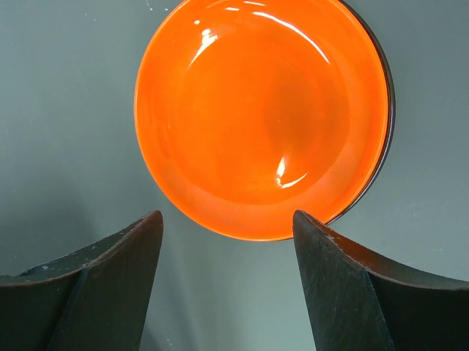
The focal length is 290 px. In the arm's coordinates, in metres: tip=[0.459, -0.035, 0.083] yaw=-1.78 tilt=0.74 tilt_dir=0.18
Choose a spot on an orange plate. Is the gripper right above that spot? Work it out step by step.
Orange plate: pixel (262, 115)
Where the gripper would land: (249, 196)
Error right in the image ≈ 0.005 m
Error up in the image ≈ 0.052 m
Image right, in the arm's axes = (cos(yaw), sin(yaw)) = (cos(-1.78), sin(-1.78)) = (-0.208, -0.978)
Image up, in the arm's axes = (-sin(yaw), cos(yaw)) = (0.978, -0.208)
Move = error right · image right + error up · image up = 0.005 · (-0.208, -0.978) + 0.052 · (0.978, -0.208) = (0.050, -0.016) m
Goal = tip + move = (0.459, -0.035) + (0.050, -0.016) = (0.509, -0.051) m
Length of the move = √(0.050² + (-0.016)²) = 0.052 m
Lined up (within 0.02 m)? 0.052 ≥ 0.02, so no
